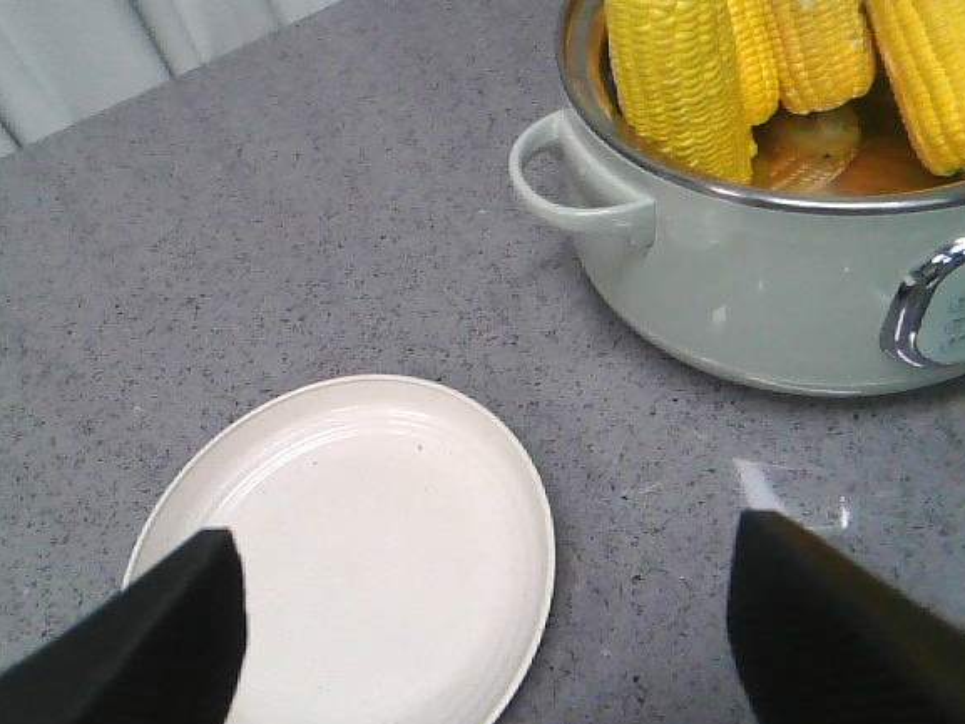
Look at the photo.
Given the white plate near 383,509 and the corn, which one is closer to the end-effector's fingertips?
The white plate.
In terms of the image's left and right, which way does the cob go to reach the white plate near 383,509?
Left.
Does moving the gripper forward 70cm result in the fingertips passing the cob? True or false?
True.
